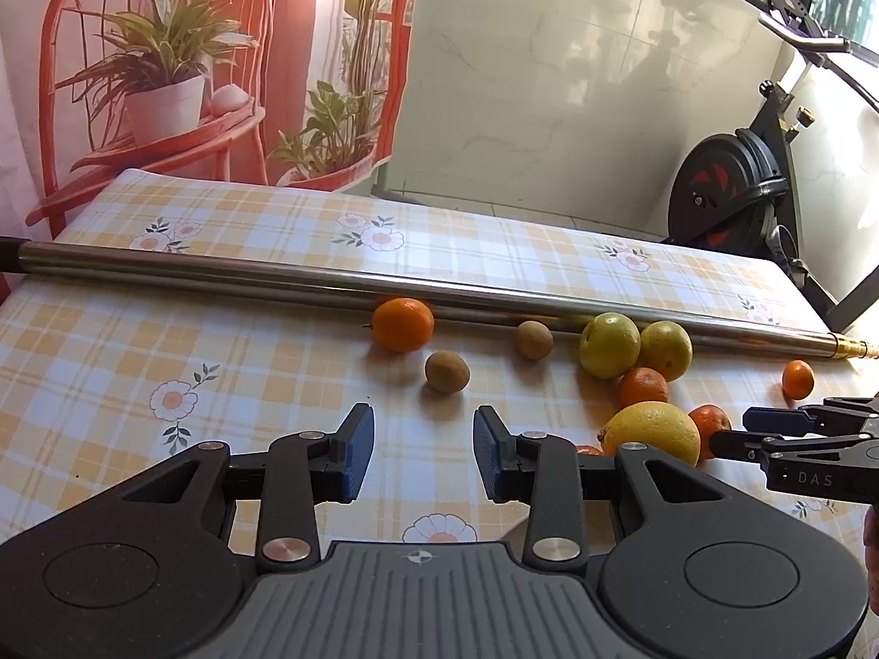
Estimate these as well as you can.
Input: With the origin at the yellow citrus seen at (653, 432) and x increasing to the left in the image, is the orange seen at (404, 325)'s x coordinate negative or positive?
Output: positive
Input: Treating the picture as a map oriented with south at the top, which is further south: the exercise bike seen at (730, 187) or the yellow citrus seen at (653, 432)?
Output: the exercise bike
Input: If y increases upward from the bottom of the image, is the y of the orange seen at (404, 325) minus the y of the yellow citrus seen at (653, 432) positive or negative?
Output: positive
Input: If a ripple spread out evenly in all directions from the camera, which object would it pass first, the exercise bike seen at (730, 187) or the brown fruit seen at (446, 372)?
Output: the brown fruit
Input: Of the exercise bike seen at (730, 187) or the brown fruit seen at (446, 372), which one would someone be wrong to call the one on the right in this photo?
Output: the brown fruit
Input: Would turning the camera left reduce the error in centring the yellow citrus seen at (653, 432)?
Output: no
